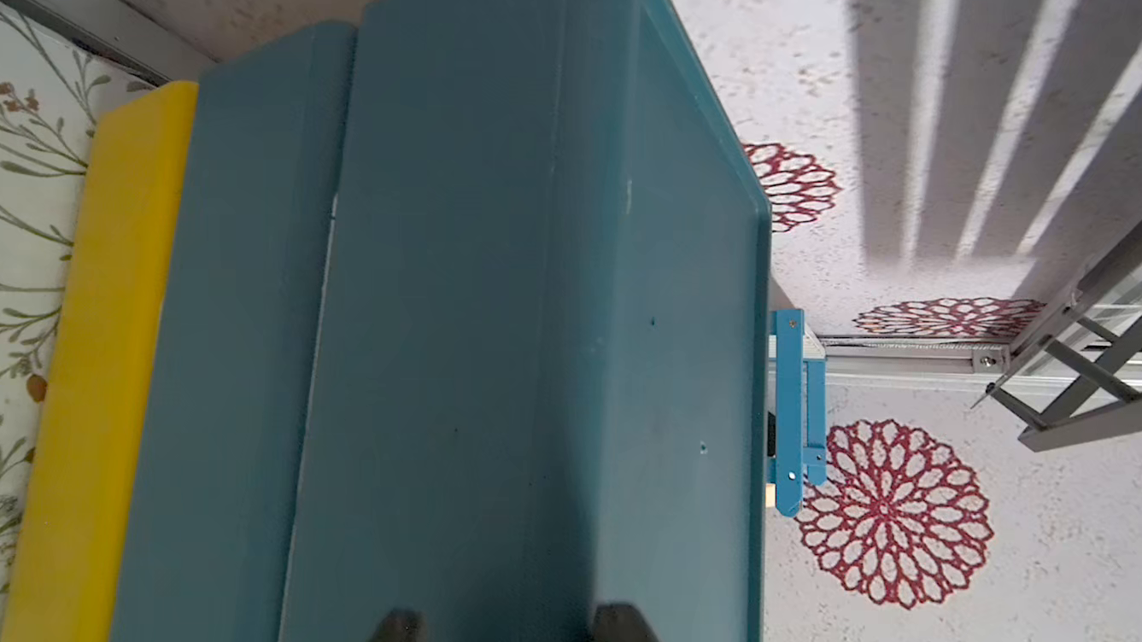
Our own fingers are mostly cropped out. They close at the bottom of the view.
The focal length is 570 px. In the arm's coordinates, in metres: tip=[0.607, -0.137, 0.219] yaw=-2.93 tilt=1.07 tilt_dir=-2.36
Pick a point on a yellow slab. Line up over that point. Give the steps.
Yellow slab: pixel (100, 425)
Spot straight below the gripper: (524, 635)
Gap right in the image ≈ -0.004 m
Gap up in the image ≈ 0.021 m
Image right, in the arm's axes = (cos(yaw), sin(yaw)) = (cos(-2.93), sin(-2.93)) = (-0.978, -0.210)
Image up, in the arm's axes = (-sin(yaw), cos(yaw)) = (0.210, -0.978)
Move = gap right × image right + gap up × image up = -0.004 × (-0.978, -0.210) + 0.021 × (0.210, -0.978) = (0.008, -0.020) m
Target = tip + move = (0.607, -0.137) + (0.008, -0.020) = (0.615, -0.157) m
Distance to move = √(0.008² + (-0.020)²) = 0.022 m
Already lined up (within 0.02 m)? 0.022 ≥ 0.02, so no
